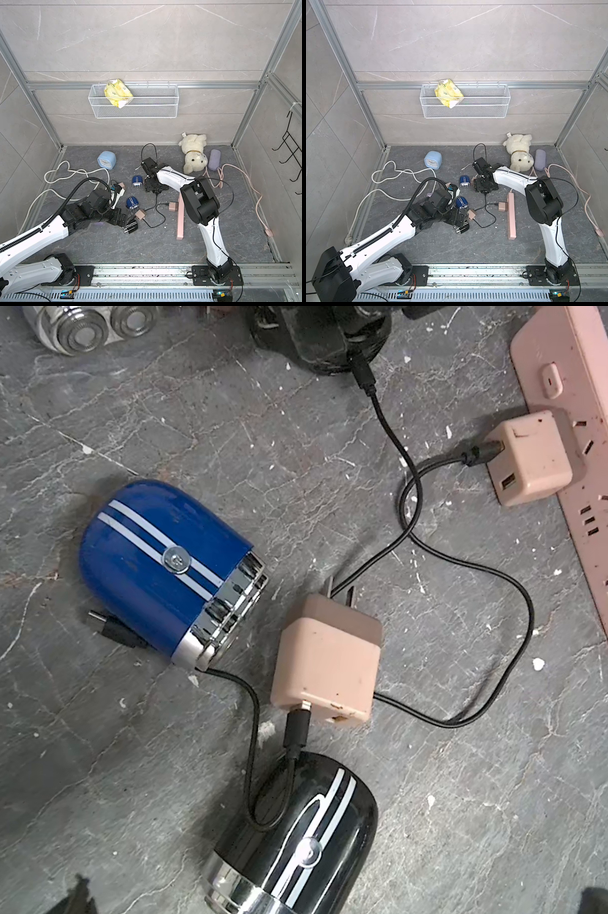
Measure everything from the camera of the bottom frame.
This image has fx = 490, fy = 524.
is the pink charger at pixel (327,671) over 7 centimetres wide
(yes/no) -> No
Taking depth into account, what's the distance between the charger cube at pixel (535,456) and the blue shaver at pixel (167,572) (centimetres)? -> Around 20.2 centimetres
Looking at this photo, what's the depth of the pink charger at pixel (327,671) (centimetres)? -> Around 20.1 centimetres
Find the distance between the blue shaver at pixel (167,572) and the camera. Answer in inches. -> Around 7.4 inches
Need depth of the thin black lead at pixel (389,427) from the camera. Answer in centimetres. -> Around 26.6 centimetres
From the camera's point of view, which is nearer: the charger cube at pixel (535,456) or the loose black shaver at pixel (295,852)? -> The loose black shaver
